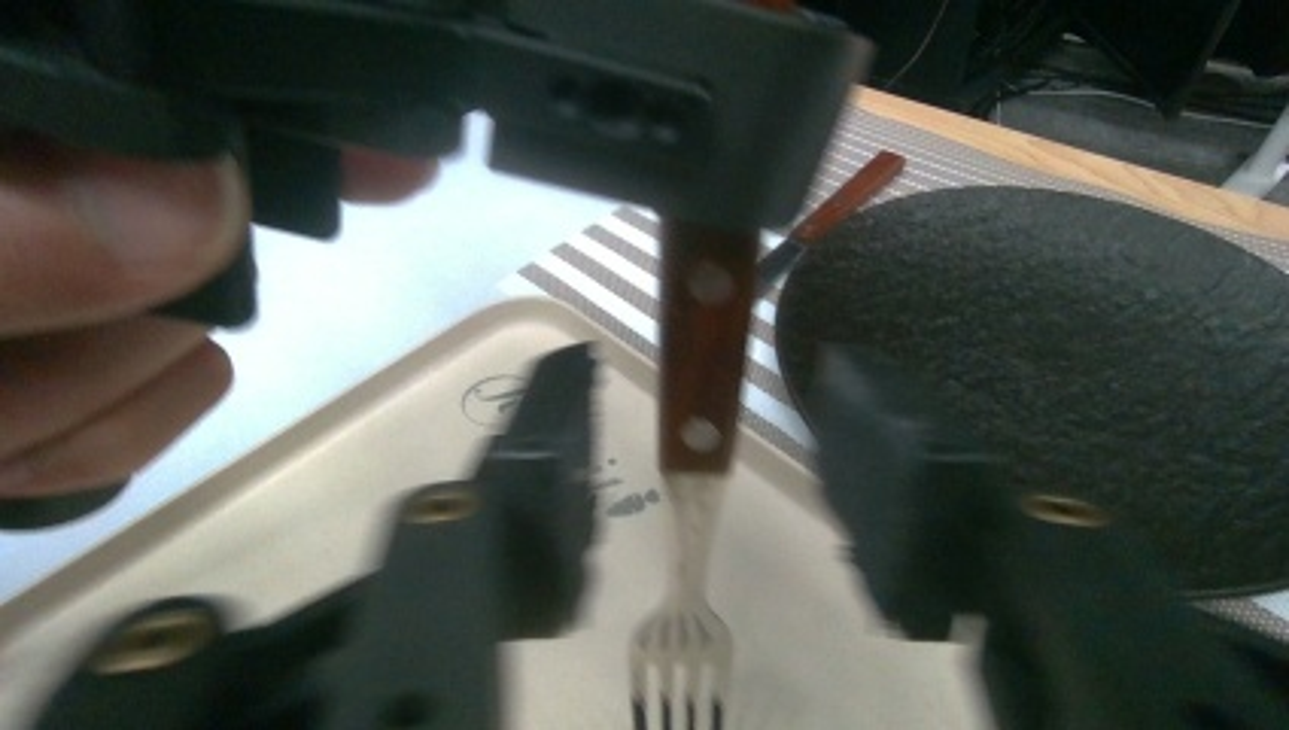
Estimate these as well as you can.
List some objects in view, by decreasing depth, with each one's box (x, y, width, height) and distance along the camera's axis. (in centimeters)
striped placemat: [502, 110, 787, 532]; 34.5 cm
black round plate: [775, 189, 514, 404]; 25.9 cm
beige tray: [0, 298, 988, 432]; 25.3 cm

